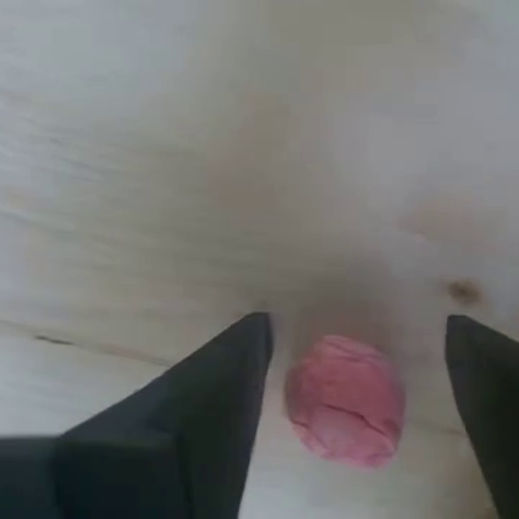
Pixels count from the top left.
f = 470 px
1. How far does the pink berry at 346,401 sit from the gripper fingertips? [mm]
23 mm
